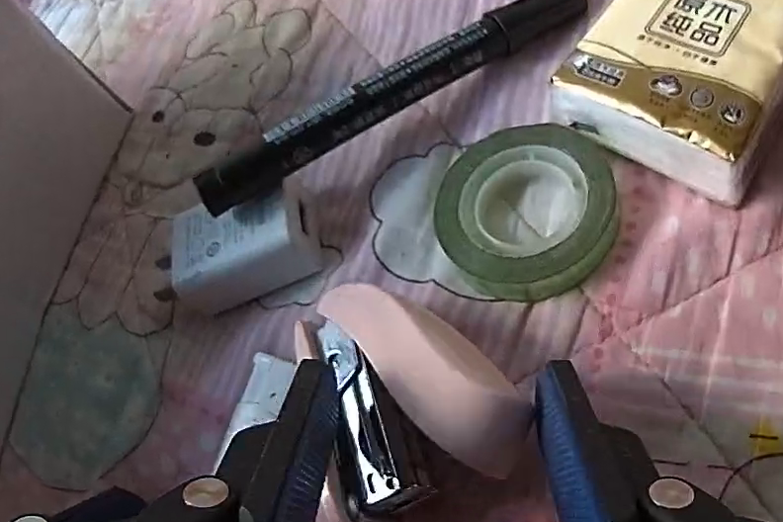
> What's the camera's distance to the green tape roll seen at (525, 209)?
It's roughly 15.7 centimeters from the lens.
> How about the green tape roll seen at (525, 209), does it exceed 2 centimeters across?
yes
